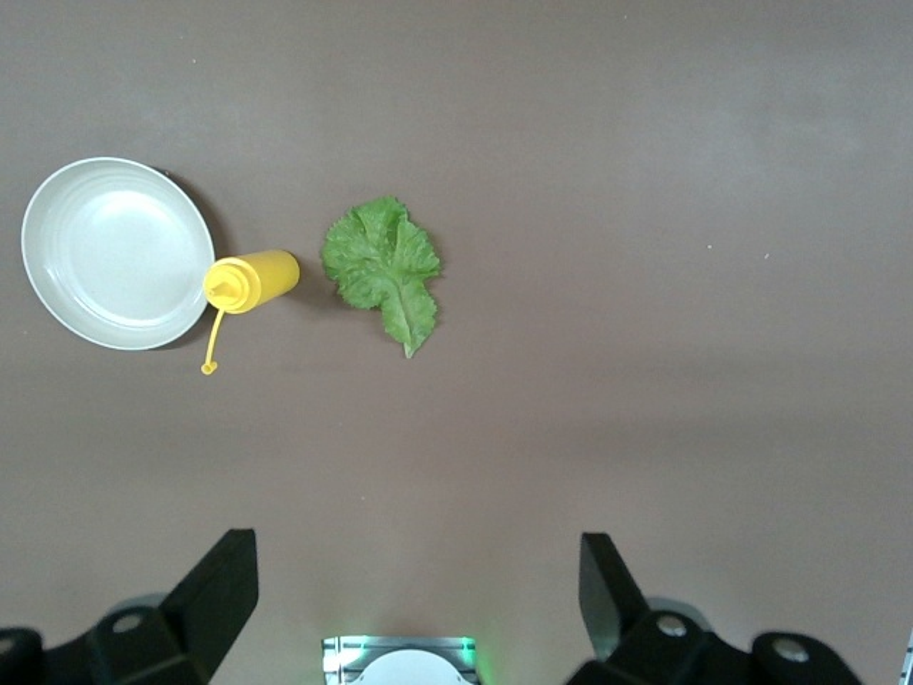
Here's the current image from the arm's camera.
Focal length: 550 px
depth at the leaf at 378,256 ... 22.9 in
the leaf at 378,256 width across ... 5.6 in
